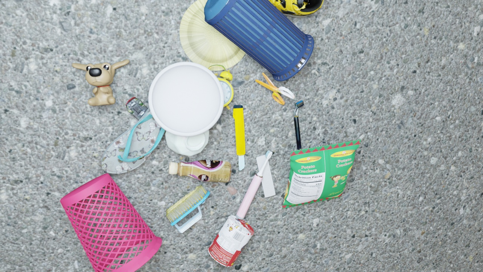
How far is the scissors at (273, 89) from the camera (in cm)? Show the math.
Edges: (263, 72), (289, 98)
Real size across the line of sight ≈ 9.7 cm
Apparent size = √((289 - 263)² + (98 - 72)²) = 37 px
Focal length ≈ 350 px
Distance = focal length · real size / apparent size = 350 · 9.7 / 37 = 91.8 cm
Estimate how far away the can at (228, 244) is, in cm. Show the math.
Edges: (244, 220), (216, 262)
Real size across the line of sight ≈ 14.4 cm
Apparent size = √((244 - 216)² + (262 - 220)²) = 50 px
Distance = focal length · real size / apparent size = 350 · 14.4 / 50 = 100.8 cm
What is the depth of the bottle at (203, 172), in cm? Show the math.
Edges: (168, 168), (231, 172)
Real size across the line of sight ≈ 17.1 cm
Apparent size = √((231 - 168)² + (172 - 168)²) = 63 px
Distance = focal length · real size / apparent size = 350 · 17.1 / 63 = 95.0 cm
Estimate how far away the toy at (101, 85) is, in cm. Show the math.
Edges: (72, 63), (129, 63)
Real size across the line of sight ≈ 13.5 cm
Apparent size = 129 - 72 = 57 px
Distance = focal length · real size / apparent size = 350 · 13.5 / 57 = 82.9 cm
